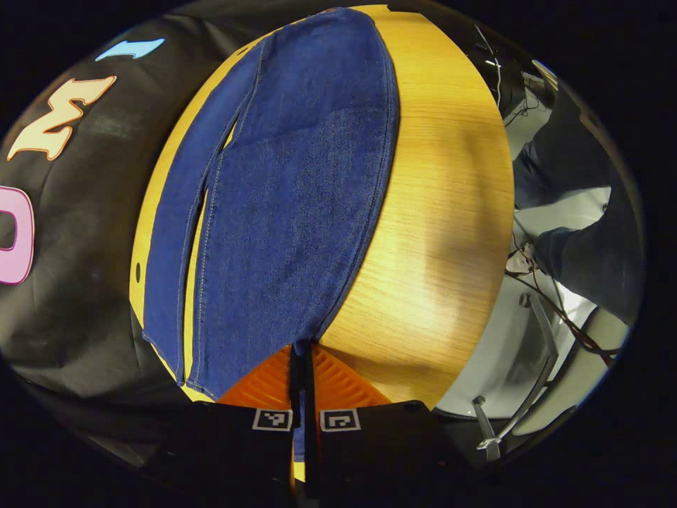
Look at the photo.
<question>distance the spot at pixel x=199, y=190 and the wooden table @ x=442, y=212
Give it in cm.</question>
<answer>~27.3 cm</answer>
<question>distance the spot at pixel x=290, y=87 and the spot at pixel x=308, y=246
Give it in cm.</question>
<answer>~20.8 cm</answer>
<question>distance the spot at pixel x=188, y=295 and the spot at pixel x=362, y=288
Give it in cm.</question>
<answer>~22.6 cm</answer>
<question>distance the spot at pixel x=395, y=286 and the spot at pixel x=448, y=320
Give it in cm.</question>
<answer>~3.6 cm</answer>
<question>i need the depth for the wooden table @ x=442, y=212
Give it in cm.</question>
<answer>~11.0 cm</answer>
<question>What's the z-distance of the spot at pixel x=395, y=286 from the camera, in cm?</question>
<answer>~11.9 cm</answer>
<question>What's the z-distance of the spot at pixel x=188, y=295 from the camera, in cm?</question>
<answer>~23.0 cm</answer>
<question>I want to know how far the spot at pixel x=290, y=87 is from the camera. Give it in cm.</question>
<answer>~17.9 cm</answer>
